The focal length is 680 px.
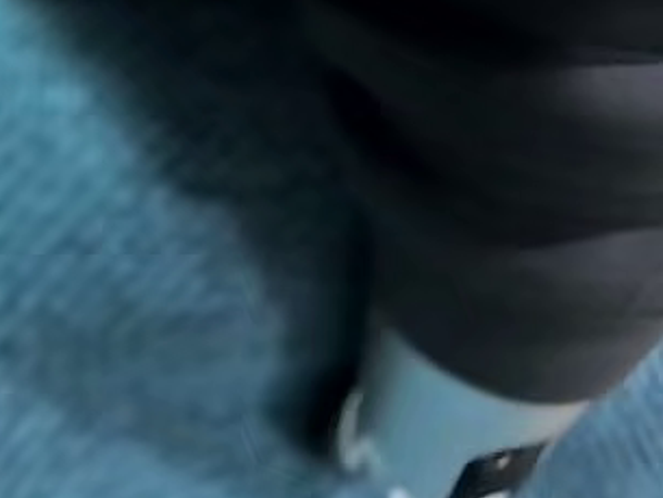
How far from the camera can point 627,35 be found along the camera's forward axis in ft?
0.278

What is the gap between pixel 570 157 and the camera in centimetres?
8.0

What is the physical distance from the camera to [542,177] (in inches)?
3.12

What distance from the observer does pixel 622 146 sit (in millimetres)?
82

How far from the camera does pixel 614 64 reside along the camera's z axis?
0.279 feet

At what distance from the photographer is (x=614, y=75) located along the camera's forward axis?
8.5cm
